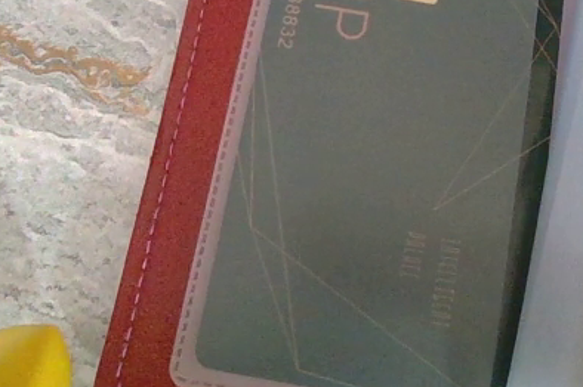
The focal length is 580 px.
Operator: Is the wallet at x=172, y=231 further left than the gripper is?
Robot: Yes.
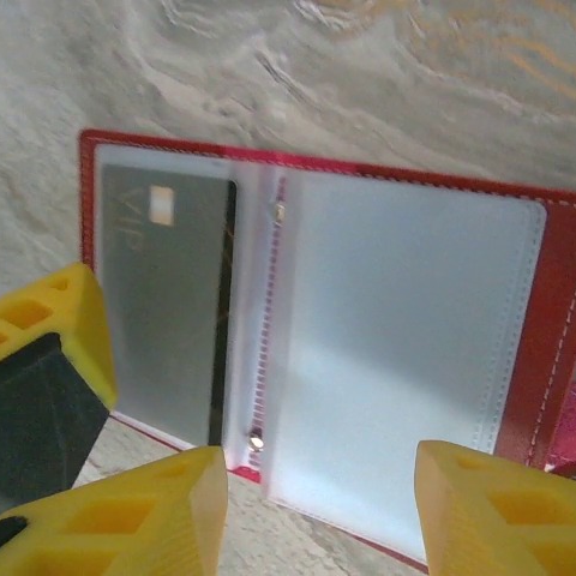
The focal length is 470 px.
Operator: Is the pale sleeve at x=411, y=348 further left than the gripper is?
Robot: No.
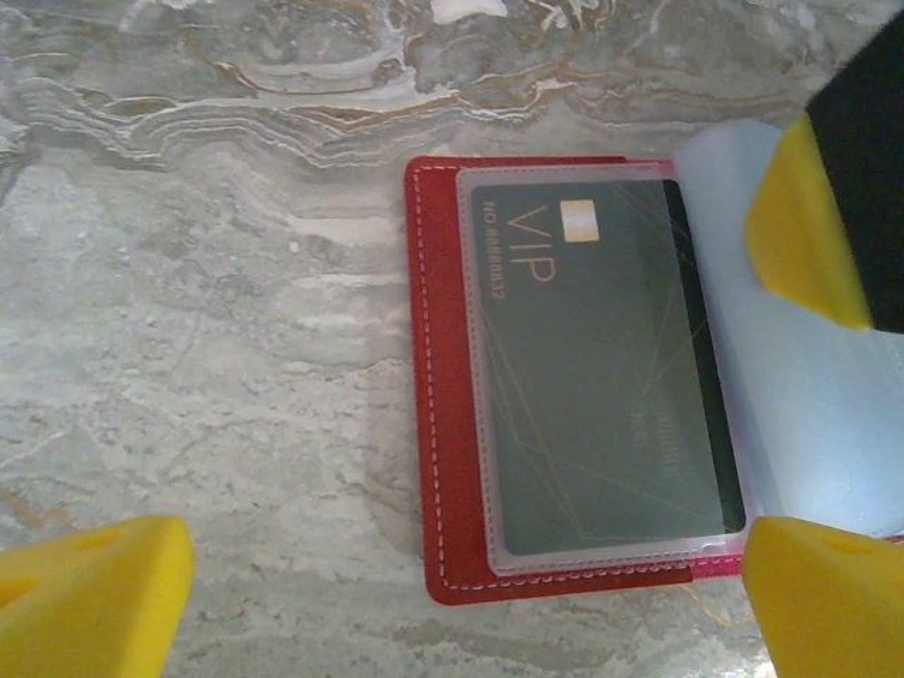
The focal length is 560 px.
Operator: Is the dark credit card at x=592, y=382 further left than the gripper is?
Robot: No.
